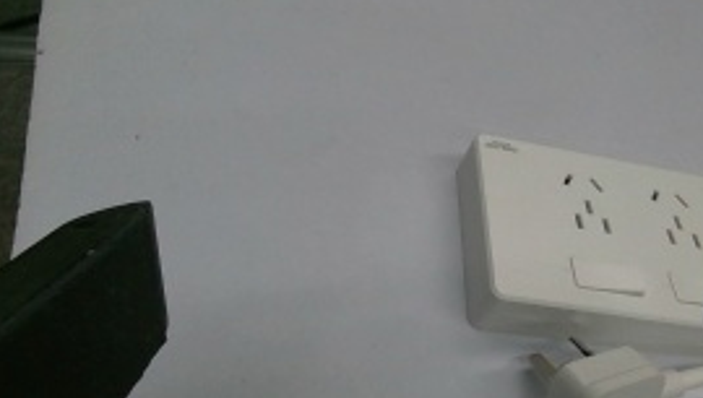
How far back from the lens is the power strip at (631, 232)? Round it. 23 centimetres
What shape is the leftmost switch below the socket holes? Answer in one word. Rectangular
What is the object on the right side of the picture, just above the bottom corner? It is a white power strip with sockets and switches.
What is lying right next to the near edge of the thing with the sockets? A white plug.
